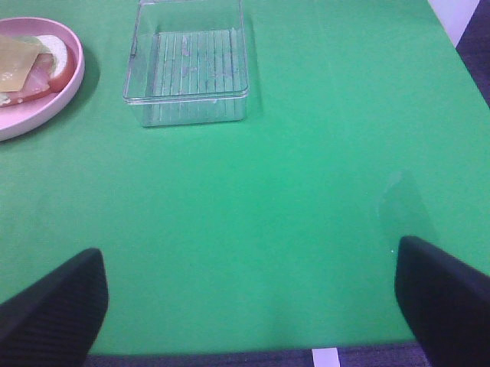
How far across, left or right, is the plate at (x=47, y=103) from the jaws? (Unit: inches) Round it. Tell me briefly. Just about 9 inches to the left.
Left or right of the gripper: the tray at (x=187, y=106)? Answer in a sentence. The answer is left.
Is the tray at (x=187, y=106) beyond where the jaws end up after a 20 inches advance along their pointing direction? No
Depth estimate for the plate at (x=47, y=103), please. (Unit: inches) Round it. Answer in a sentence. Its depth is about 18 inches.
